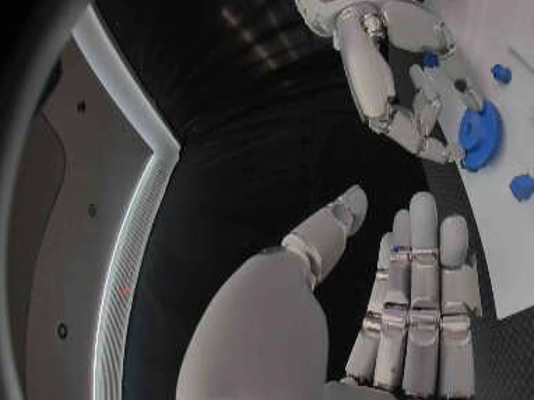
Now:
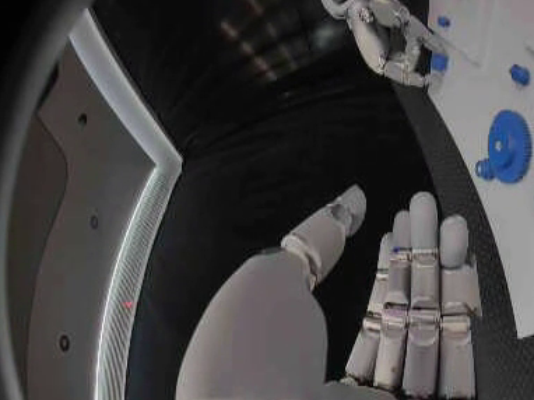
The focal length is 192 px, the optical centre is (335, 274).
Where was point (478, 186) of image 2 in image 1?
[464, 177]
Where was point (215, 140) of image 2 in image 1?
[214, 127]
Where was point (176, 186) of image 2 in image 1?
[174, 173]
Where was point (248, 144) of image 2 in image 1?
[247, 132]
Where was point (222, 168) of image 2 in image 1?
[221, 155]
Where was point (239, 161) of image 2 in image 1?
[238, 149]
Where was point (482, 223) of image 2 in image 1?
[467, 211]
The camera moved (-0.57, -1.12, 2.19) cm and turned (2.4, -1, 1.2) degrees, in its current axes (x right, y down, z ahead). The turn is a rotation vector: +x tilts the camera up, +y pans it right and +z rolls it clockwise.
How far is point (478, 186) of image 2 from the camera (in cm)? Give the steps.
Same point in image 1: (464, 177)
Lens distortion: too large to triangulate
Estimated depth ≈ 20.0 cm
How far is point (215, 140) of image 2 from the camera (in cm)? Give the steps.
Same point in image 1: (214, 127)
Lens distortion: too large to triangulate
Estimated depth ≈ 137.4 cm
